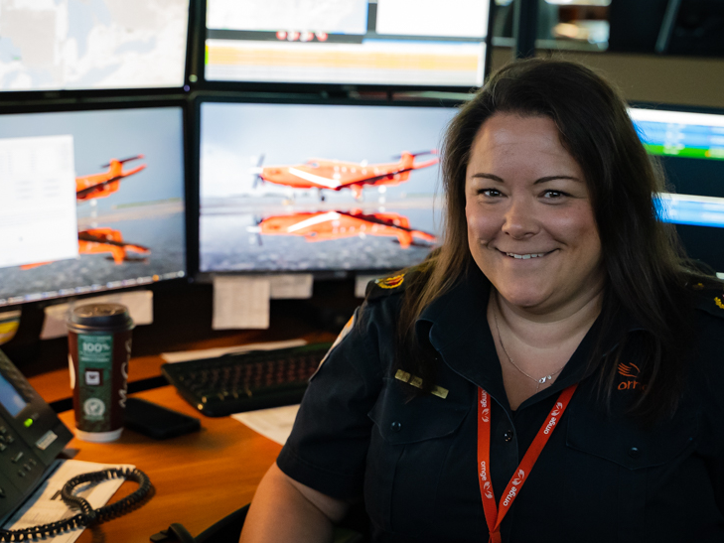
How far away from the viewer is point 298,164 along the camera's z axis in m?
1.59

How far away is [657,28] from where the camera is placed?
2310mm

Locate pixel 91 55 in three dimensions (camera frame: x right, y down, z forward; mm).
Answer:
(-461, -370, 1425)

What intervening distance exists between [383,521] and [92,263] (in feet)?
2.36

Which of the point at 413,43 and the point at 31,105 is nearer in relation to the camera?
the point at 31,105

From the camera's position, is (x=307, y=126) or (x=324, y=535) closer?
(x=324, y=535)

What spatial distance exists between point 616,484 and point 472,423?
0.19m

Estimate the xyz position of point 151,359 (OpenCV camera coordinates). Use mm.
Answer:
(-390, 164, 1543)

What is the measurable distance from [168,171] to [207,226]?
0.43ft

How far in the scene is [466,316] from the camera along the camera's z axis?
1109mm

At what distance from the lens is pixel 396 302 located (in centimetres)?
117

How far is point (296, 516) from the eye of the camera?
108cm

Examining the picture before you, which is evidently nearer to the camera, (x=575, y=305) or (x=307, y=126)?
(x=575, y=305)

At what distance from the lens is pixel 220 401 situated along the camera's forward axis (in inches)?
52.6

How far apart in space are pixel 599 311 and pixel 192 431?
2.11ft

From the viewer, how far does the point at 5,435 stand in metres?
1.08

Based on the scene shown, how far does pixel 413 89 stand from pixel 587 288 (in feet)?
2.50

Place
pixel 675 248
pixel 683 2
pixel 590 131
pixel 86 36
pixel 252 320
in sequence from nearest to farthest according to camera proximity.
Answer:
pixel 590 131 → pixel 675 248 → pixel 86 36 → pixel 252 320 → pixel 683 2

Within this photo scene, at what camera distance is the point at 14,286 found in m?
1.37

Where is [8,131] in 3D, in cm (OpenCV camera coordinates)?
(-56, -22, 132)

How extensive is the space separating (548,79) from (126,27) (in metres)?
0.79

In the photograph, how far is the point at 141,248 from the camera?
150cm

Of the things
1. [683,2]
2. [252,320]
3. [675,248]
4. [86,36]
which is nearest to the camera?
[675,248]
